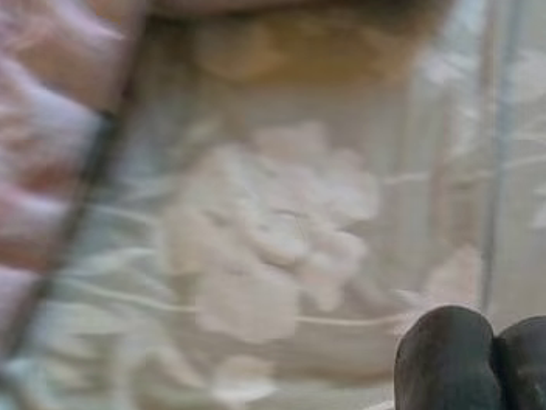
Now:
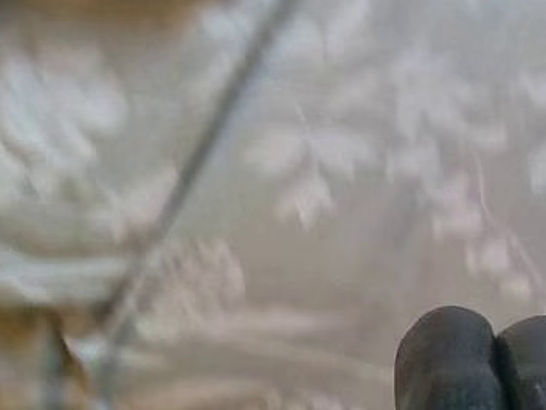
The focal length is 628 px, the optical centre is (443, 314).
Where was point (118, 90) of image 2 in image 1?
[362, 168]
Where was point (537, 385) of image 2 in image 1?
on the gripper
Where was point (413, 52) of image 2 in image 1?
out of view
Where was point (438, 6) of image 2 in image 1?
out of view
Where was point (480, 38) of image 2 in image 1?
out of view
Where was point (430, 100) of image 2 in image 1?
out of view
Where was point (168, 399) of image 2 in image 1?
out of view
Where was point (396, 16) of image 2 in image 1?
out of view
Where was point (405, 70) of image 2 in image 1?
out of view
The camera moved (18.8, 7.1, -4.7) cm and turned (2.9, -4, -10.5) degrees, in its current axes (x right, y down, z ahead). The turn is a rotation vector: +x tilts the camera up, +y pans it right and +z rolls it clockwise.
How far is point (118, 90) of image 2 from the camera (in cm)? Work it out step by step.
Match in image 1: (362, 168)
Lens distortion: small
Corrected for the turn = (362, 168) rotated by (-2.9, 4, 10.5) degrees = (431, 194)
Parallax in x = 431 − 118 = 313 px
Pixels from centre = 431 − 443 = -12 px
Depth = (focal length × move right − pixels from centre × move ahead) ÷ parallax = (628 × 18.8 − (-12) × (-4.7)) ÷ 313 = (11806.4 − 56.4) ÷ 313 = 11750 ÷ 313 = 37.5 cm
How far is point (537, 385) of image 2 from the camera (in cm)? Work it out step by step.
Match in image 1: it moves with the camera, so can't triangulate
Depth by eye ≈ 7.2 cm
